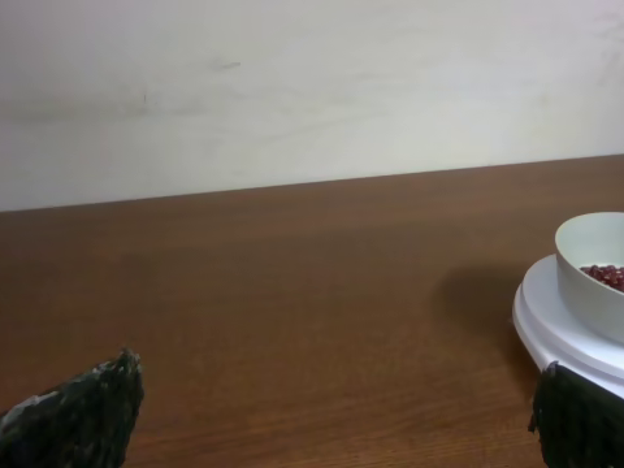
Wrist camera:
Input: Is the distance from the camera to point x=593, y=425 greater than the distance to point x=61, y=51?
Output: no
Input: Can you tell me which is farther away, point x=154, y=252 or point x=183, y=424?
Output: point x=154, y=252
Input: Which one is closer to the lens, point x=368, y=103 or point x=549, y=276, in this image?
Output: point x=549, y=276
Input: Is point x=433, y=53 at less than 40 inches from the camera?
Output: yes
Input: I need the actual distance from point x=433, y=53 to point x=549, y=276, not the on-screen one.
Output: 14.5 inches
